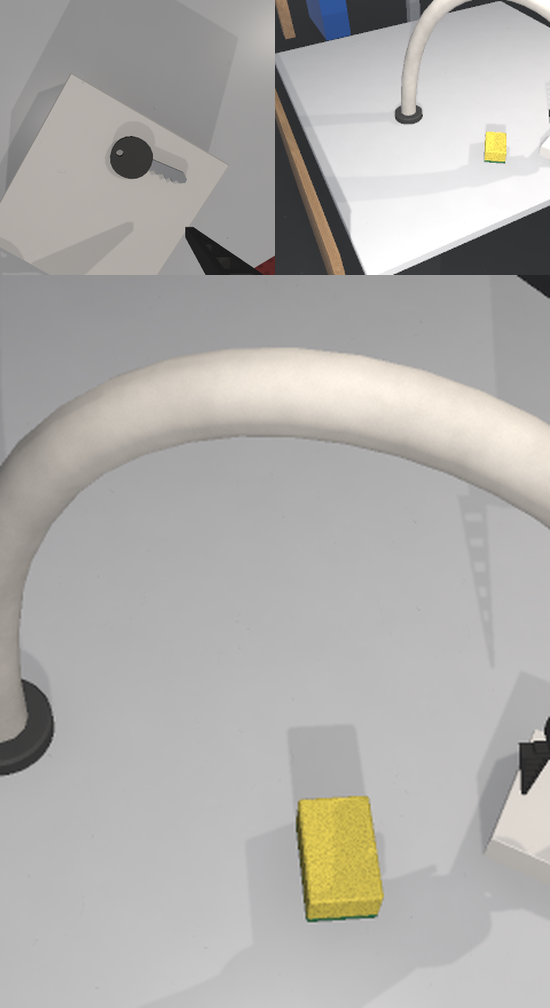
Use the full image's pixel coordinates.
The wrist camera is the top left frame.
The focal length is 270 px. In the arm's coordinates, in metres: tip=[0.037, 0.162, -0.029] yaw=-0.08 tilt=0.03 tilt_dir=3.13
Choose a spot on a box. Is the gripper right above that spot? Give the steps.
Box: pixel (98, 205)
Going straight down, the gripper lands at: (93, 204)
Error right in the image ≈ 0.004 m
Error up in the image ≈ -0.001 m
Image right, in the arm's axes = (cos(yaw), sin(yaw)) = (cos(-0.08), sin(-0.08)) = (0.997, -0.080)
Image up, in the arm's axes = (-sin(yaw), cos(yaw)) = (0.080, 0.997)
Move = error right × image right + error up × image up = 0.004 × (0.997, -0.080) + (-0.001) × (0.080, 0.997) = (0.004, -0.001) m
New position = tip + move = (0.037, 0.162) + (0.004, -0.001) = (0.041, 0.161) m
Length of the move = √(0.004² + (-0.001)²) = 0.004 m
Lined up (within 0.02 m)? 0.004 < 0.02, so yes
